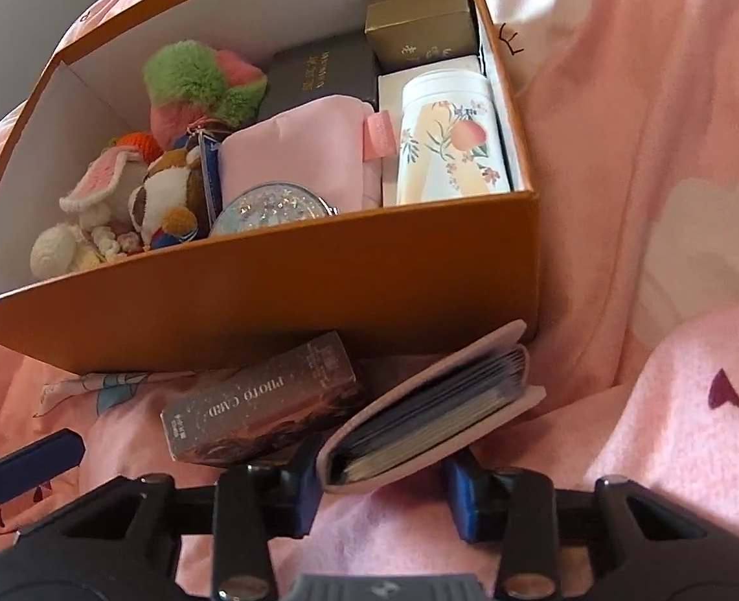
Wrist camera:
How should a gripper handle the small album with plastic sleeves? Grip it gently by its covers so the sleeves inside don't bend.
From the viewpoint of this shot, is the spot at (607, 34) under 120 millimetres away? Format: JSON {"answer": false}
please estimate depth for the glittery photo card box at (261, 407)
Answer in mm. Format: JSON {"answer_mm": 188}
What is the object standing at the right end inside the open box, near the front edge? It is a white cylindrical container decorated with flowers and a peach.
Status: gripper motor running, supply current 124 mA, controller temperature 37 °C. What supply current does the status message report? 124 mA
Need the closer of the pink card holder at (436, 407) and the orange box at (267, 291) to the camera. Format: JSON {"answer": "pink card holder"}
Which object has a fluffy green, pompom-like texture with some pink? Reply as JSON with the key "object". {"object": "fluffy plush item"}
